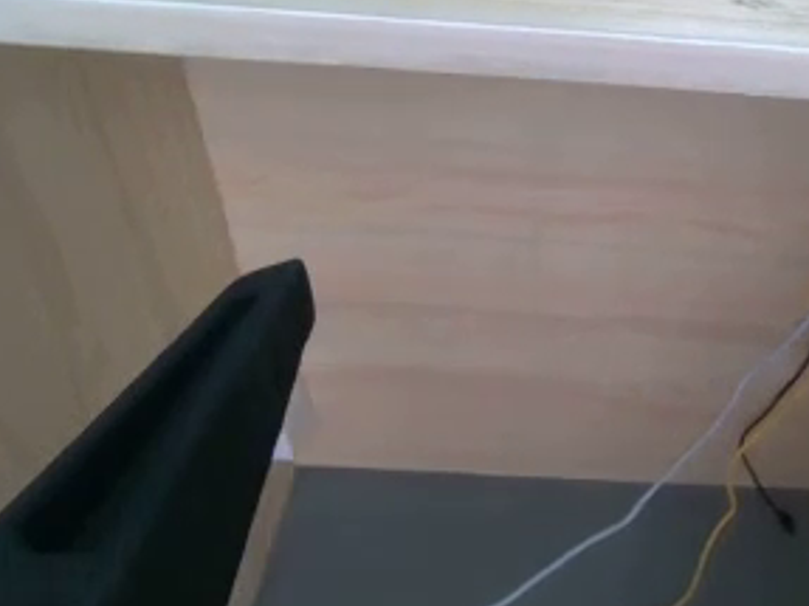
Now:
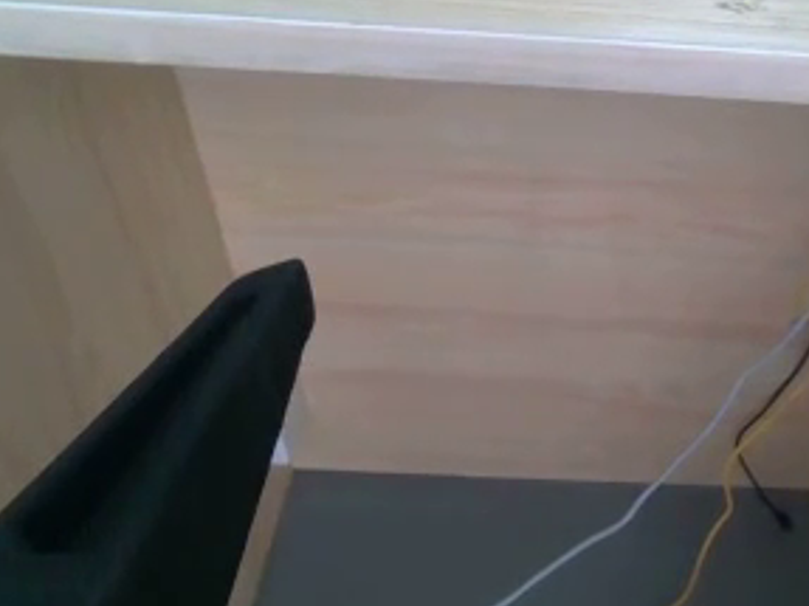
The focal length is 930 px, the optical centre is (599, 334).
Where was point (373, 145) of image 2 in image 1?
[380, 141]
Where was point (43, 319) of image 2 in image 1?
[51, 312]
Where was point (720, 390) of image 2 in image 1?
[724, 389]
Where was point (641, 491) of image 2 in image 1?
[644, 491]
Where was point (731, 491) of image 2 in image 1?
[734, 491]
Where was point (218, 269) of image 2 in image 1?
[224, 265]
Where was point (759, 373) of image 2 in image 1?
[764, 373]
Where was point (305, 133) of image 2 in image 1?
[313, 129]
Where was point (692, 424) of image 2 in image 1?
[695, 423]
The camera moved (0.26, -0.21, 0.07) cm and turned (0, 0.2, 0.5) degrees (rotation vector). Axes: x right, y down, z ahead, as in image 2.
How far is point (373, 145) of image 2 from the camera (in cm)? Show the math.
Same point in image 1: (380, 141)
Lens distortion: small
Without the rotation = (380, 141) rotated by (0, -0.2, -0.5) degrees = (375, 143)
Shift in x = 375 - 373 = 2 px, too small to triangulate
Depth ~ 91.1 cm
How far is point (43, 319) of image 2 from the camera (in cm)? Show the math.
Same point in image 1: (51, 312)
Lens distortion: small
Without the rotation = (51, 312) rotated by (0, -0.2, -0.5) degrees = (46, 317)
Shift in x = 46 - 43 = 3 px, too small to triangulate
Depth ~ 67.6 cm
